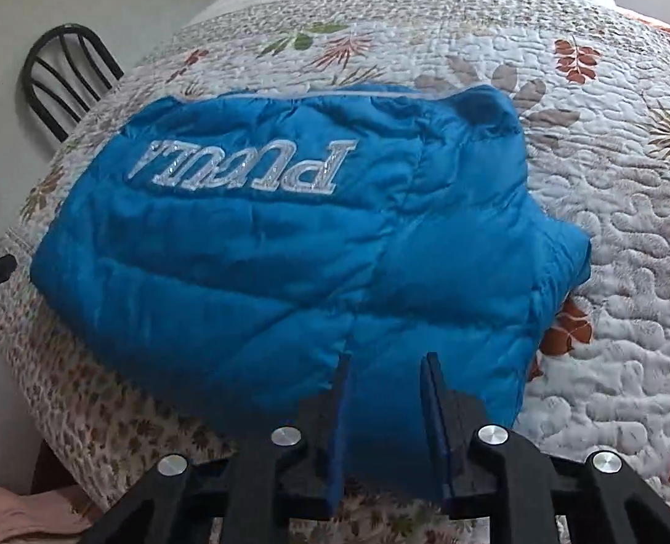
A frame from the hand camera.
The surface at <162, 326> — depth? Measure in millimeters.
200 mm
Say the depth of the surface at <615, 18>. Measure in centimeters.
33.3 cm
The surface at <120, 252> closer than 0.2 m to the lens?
no
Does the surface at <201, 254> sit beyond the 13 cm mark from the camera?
yes
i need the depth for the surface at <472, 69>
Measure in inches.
12.9 in
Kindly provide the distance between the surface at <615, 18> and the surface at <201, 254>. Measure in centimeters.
59.7 cm
